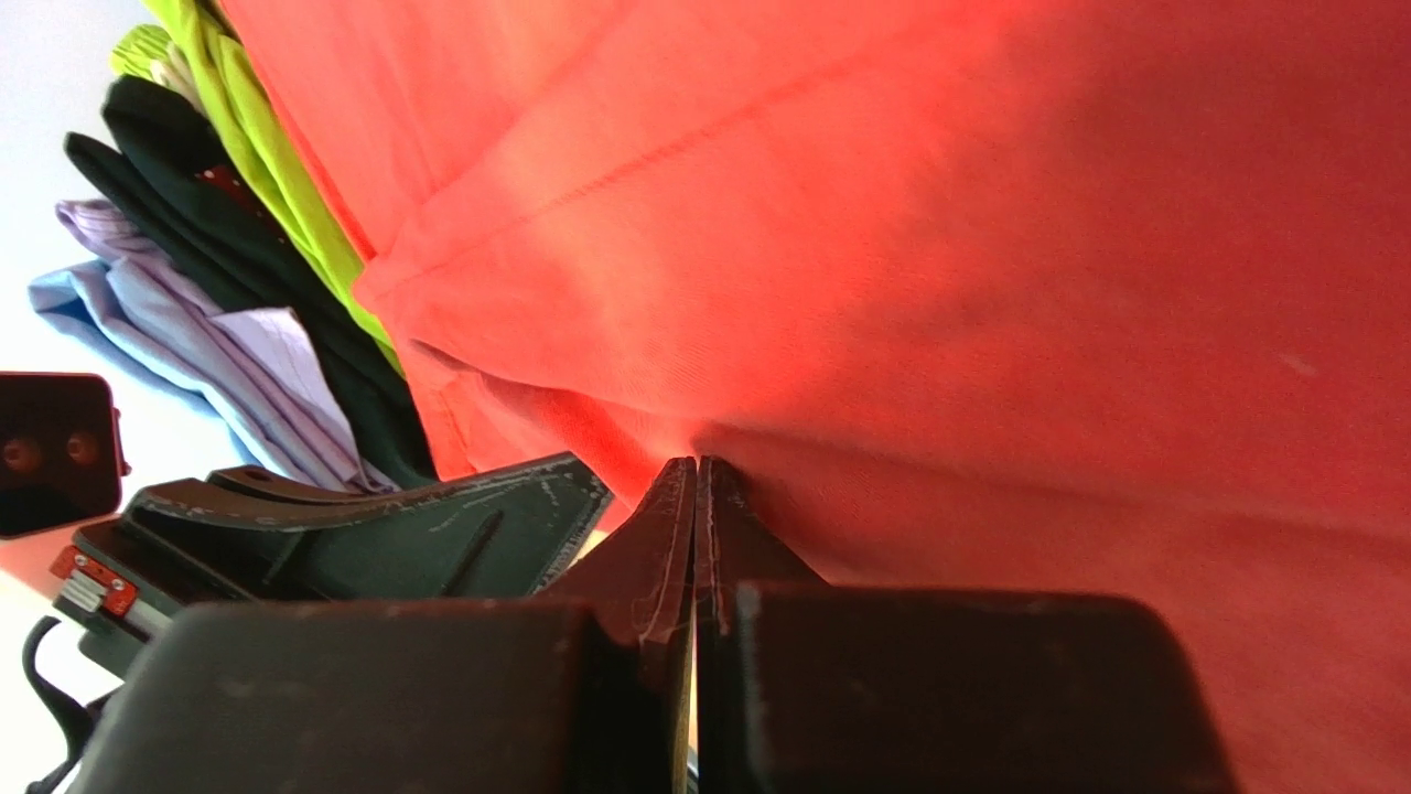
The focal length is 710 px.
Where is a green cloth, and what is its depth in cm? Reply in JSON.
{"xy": [261, 152], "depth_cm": 34.2}
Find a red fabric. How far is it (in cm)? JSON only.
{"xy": [957, 257], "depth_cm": 8.6}
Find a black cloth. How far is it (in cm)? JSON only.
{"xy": [223, 246], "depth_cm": 34.8}
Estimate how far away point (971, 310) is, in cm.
8.7
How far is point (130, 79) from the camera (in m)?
0.331
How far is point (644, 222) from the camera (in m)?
0.128
